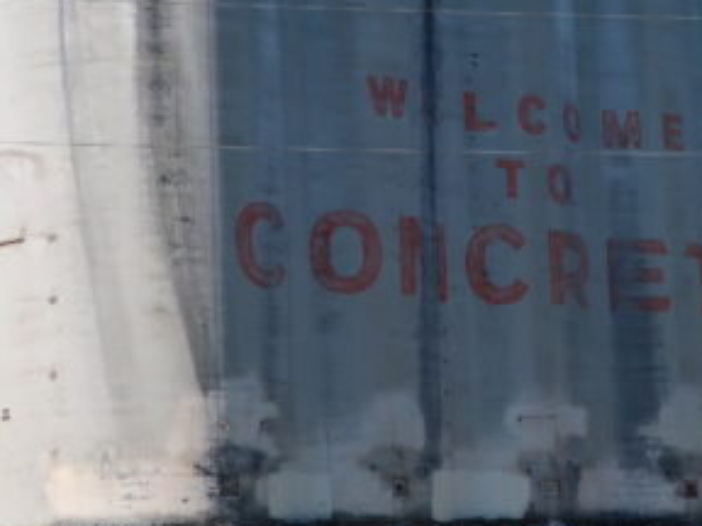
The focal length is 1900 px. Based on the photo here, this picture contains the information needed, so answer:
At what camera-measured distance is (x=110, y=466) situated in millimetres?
44590

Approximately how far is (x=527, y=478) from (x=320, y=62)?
12.3 metres

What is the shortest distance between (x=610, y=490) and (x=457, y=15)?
13.6 m

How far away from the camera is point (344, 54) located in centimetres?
4933

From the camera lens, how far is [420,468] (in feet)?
160

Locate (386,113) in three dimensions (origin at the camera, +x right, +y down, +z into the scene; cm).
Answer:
(93, -393, 4962)

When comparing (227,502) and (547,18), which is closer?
(227,502)

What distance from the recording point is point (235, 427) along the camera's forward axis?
149ft

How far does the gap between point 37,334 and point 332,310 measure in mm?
7310

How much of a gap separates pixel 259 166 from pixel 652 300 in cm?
1316

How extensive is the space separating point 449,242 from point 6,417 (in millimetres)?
12371

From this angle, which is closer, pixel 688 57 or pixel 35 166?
pixel 35 166

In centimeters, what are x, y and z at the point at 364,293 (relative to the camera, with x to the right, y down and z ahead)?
(34, 77, 4828)

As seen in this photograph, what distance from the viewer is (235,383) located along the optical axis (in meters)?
45.4

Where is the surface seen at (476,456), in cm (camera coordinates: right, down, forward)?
(328, 506, 4965)

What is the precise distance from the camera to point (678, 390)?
53600 millimetres

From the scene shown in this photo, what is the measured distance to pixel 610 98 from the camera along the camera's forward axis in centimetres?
5404

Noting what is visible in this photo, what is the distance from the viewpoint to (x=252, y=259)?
1820 inches

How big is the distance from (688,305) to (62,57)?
64.1 ft

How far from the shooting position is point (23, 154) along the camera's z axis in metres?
46.6
